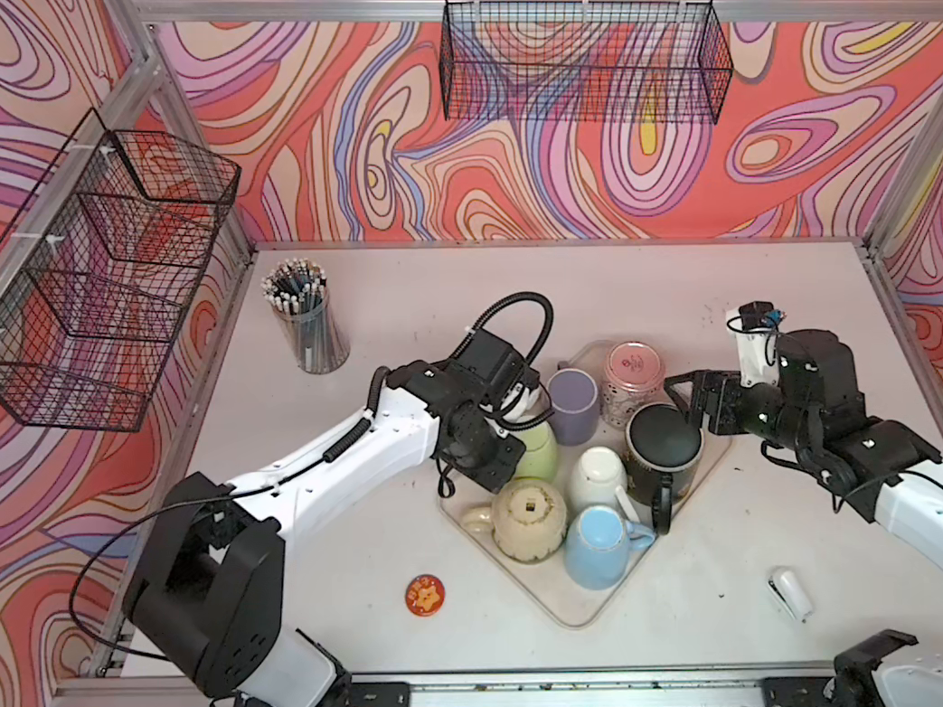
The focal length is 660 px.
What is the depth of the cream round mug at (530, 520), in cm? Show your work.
Physical size ~ 10.1 cm
Edges: (530, 478), (530, 563)
Size in pixels = 563 - 478 = 85 px
Depth = focal length * physical size / size in pixels = 660 * 10.1 / 85 = 78.4 cm
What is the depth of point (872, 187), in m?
1.19
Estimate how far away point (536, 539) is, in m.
0.81
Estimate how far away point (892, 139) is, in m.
1.11
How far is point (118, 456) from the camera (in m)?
0.90
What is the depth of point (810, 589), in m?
0.84
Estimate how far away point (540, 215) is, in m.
1.23
